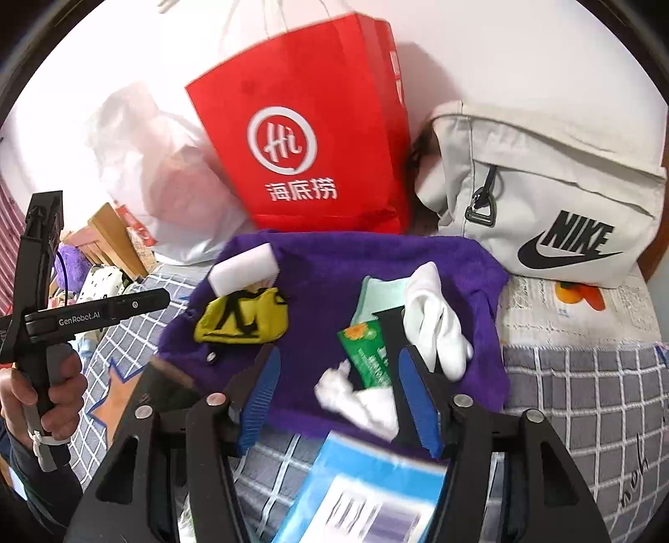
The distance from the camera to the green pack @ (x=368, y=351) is 218 millimeters.
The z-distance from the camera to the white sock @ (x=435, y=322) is 184 millimeters.
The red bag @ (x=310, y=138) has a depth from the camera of 229 millimeters.
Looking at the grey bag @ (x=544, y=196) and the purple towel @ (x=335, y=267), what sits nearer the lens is the grey bag.
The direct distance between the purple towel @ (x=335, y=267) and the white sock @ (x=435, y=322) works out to 155 millimeters.
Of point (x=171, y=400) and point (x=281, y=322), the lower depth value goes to point (x=171, y=400).
